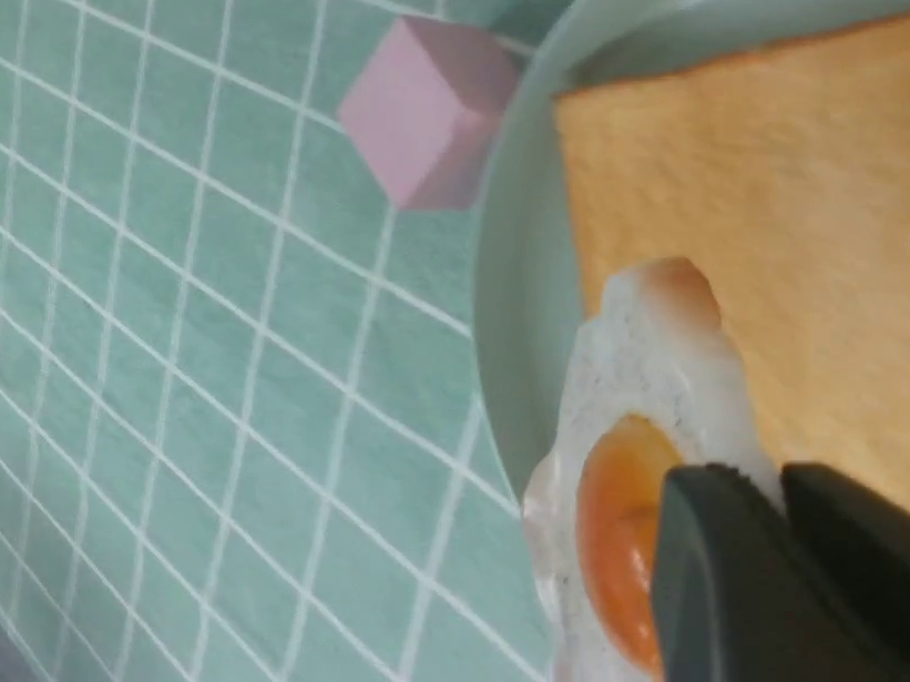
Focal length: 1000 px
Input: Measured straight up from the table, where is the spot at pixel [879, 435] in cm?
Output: 2.6 cm
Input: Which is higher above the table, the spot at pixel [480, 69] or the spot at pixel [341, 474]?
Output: the spot at pixel [480, 69]
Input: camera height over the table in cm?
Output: 22.7 cm
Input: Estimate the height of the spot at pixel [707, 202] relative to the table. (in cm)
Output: 2.6 cm
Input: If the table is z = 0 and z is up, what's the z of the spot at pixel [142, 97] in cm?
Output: 0.0 cm
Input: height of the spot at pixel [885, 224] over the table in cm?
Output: 2.6 cm
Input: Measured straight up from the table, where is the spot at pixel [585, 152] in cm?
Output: 2.5 cm
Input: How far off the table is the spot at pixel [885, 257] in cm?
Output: 2.6 cm
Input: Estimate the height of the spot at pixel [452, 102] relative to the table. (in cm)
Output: 4.0 cm
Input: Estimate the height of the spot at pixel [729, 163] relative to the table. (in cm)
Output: 2.6 cm
